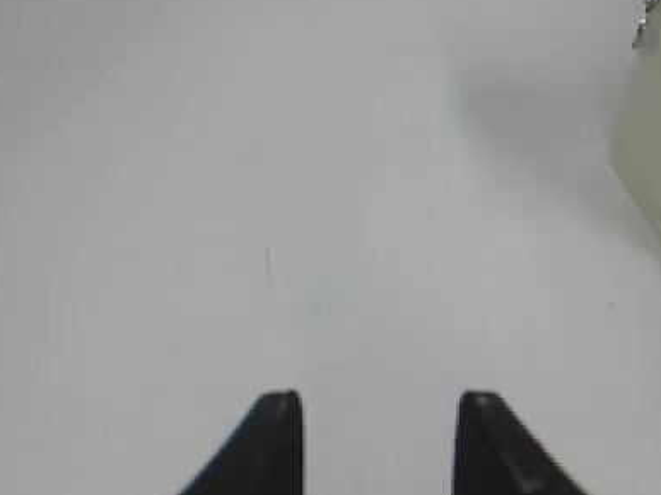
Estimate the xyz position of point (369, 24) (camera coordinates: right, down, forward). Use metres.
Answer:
(0.025, -0.142, 0.528)

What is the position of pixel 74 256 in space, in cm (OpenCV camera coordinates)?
(-11.8, 0.4, 39.2)

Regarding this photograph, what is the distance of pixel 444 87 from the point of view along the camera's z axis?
483 millimetres

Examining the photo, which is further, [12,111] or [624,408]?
[12,111]

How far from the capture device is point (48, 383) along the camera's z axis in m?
0.346

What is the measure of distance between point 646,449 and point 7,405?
25.0cm

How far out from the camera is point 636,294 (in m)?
0.377

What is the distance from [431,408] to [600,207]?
0.150 metres

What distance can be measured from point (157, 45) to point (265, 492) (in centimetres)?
45.8

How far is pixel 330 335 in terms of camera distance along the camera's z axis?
36.2 centimetres

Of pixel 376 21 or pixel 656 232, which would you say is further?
pixel 376 21

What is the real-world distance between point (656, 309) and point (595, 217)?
60mm

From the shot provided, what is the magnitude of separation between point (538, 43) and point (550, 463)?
45.9 cm

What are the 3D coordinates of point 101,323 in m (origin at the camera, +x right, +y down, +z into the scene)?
(-0.098, 0.032, 0.366)

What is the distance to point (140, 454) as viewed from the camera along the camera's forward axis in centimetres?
32.4

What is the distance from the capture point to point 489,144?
0.449 metres

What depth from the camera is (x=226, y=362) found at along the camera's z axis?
0.352m

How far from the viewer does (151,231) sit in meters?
0.403

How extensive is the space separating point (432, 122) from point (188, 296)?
17.4 centimetres

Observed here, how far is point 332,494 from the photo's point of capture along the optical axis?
12.30 inches
